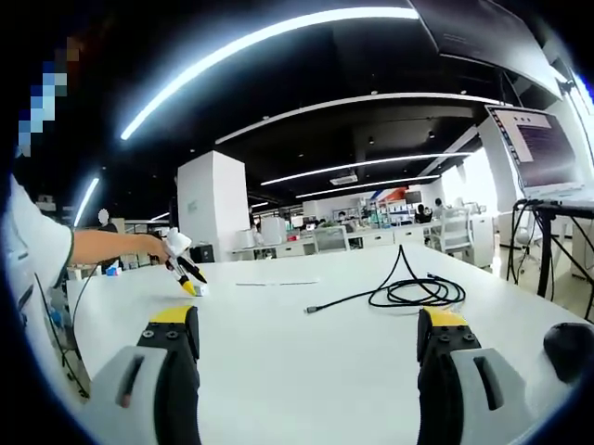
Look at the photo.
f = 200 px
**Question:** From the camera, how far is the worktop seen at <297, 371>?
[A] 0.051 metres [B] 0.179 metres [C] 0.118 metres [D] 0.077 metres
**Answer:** B

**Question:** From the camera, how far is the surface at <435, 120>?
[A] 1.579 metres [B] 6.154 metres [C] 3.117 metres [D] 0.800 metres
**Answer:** C

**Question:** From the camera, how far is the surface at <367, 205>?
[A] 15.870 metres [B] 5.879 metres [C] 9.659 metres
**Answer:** B

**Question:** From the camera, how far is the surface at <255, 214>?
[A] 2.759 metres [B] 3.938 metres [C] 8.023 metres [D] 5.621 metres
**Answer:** D

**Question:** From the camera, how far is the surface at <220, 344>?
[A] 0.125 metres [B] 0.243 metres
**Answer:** B

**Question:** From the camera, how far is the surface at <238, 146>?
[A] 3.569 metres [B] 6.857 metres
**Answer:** A

